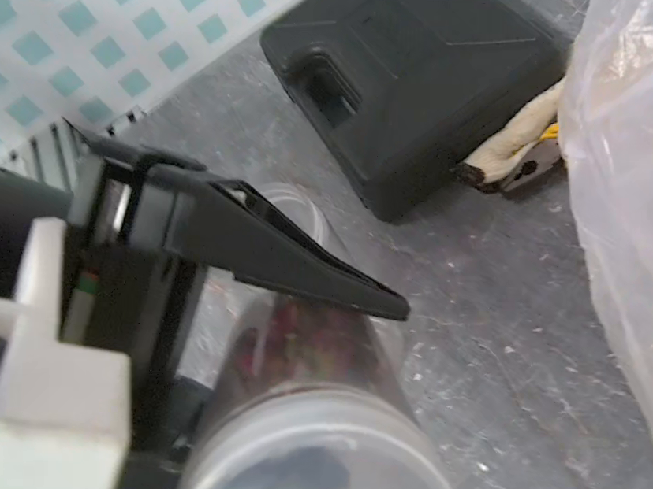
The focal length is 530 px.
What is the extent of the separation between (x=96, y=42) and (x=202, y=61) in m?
0.129

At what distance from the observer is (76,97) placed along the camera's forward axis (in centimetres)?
68.0

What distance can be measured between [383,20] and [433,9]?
0.147 ft

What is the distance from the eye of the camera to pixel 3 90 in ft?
2.100

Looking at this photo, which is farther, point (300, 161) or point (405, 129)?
point (300, 161)

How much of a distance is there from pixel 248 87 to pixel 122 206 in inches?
18.57

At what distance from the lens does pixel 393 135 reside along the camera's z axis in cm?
41.0

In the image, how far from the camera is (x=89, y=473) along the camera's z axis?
83mm

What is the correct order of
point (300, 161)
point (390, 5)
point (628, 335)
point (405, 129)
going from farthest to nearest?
1. point (300, 161)
2. point (390, 5)
3. point (405, 129)
4. point (628, 335)

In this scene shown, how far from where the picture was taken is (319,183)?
1.645ft

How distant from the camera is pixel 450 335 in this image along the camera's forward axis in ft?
1.281

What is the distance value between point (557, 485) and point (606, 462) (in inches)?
1.30

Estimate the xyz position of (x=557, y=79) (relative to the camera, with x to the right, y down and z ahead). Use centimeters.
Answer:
(18.6, -12.4, 41.1)

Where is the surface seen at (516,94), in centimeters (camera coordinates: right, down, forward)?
(15.0, -11.0, 40.3)

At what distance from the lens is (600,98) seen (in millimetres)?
143

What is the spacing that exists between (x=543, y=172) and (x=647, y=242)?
288 millimetres

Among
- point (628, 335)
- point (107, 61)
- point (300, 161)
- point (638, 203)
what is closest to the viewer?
point (638, 203)

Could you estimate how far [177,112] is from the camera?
62.2 cm

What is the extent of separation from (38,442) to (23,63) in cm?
66.3

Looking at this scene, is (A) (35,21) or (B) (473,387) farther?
(A) (35,21)

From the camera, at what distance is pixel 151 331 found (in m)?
0.157

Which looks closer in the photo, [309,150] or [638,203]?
[638,203]

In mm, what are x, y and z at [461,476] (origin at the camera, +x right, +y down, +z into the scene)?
(91, 143, 346)
